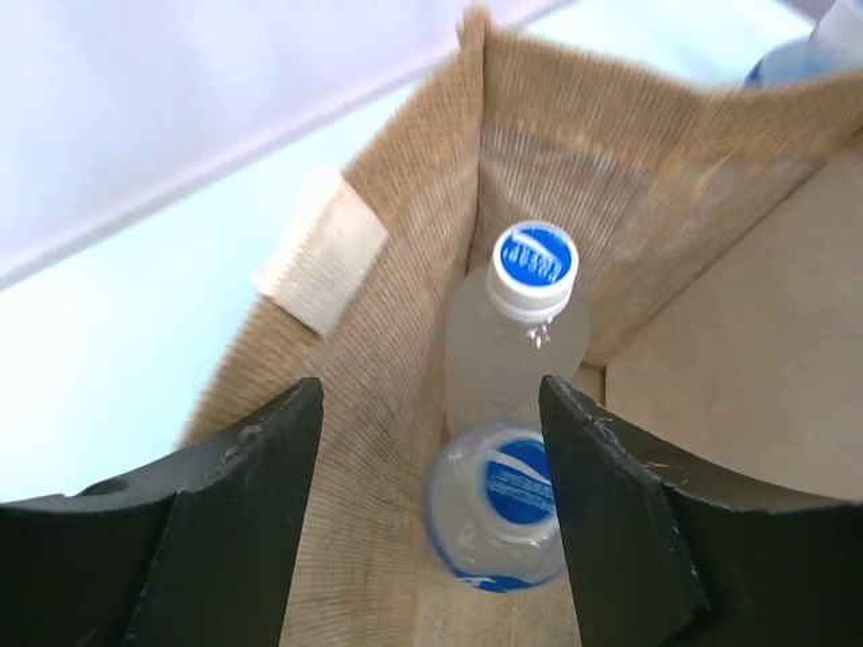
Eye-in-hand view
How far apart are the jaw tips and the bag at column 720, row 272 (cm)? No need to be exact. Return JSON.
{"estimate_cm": 17}
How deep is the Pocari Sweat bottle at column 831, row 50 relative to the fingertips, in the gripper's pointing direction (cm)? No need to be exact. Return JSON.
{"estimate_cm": 18}
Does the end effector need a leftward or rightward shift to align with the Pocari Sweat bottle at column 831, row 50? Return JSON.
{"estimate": "right"}
